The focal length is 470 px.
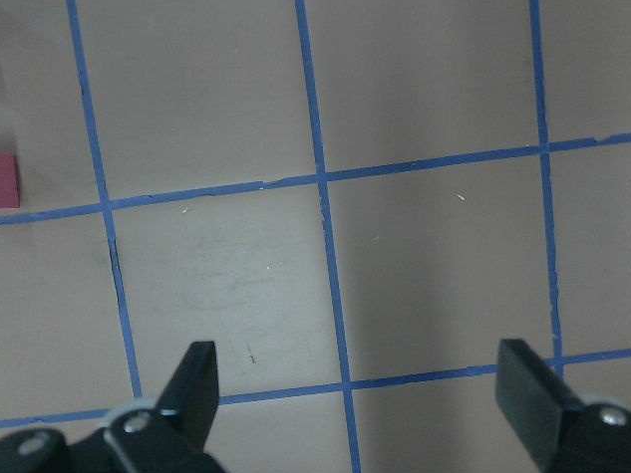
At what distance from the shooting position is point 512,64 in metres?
0.480

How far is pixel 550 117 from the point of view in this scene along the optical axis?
48.5 cm

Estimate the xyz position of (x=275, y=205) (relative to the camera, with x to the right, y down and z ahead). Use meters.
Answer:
(-0.043, -0.034, 0.507)

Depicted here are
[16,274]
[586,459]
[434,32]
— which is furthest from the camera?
[16,274]

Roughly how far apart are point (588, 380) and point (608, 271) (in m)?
0.126

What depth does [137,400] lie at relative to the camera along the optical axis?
1.769 ft

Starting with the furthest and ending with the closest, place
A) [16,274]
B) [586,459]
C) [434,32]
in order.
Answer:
[16,274] > [434,32] > [586,459]

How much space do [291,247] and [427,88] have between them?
22.2 centimetres

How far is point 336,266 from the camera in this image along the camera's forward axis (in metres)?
0.512

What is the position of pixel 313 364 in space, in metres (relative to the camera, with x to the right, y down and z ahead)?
(-0.002, 0.145, 0.527)

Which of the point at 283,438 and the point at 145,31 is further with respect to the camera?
the point at 283,438

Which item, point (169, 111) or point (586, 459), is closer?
point (586, 459)

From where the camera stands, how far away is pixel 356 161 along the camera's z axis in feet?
1.634

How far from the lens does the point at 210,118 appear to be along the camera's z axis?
0.498 meters

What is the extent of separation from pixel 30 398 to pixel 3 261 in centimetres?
16.2

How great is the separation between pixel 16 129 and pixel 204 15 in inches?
9.37

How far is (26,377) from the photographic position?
0.539m

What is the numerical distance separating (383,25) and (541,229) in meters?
0.275

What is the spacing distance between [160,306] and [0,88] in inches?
11.38

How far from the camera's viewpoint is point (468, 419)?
1.737 ft

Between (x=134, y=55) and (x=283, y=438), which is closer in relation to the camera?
(x=134, y=55)

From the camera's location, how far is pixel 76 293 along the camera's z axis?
52.6 centimetres

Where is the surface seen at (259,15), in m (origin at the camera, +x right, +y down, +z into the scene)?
(-0.058, -0.229, 0.483)
